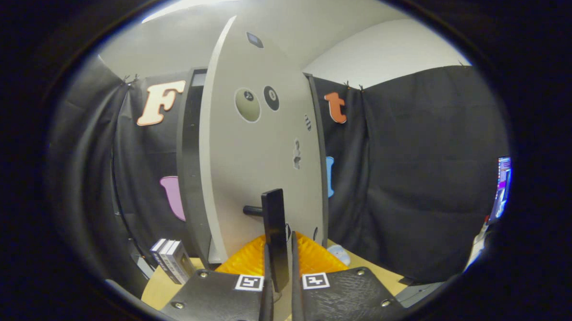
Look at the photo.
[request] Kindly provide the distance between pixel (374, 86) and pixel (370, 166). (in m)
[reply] Taking depth into account, pixel (374, 86) and pixel (370, 166) are 0.818m apart.
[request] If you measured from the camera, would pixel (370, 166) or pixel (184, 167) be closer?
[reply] Weighing pixel (370, 166) against pixel (184, 167) for camera distance, the nearer is pixel (184, 167).
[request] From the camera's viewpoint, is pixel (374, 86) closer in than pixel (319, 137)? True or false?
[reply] false
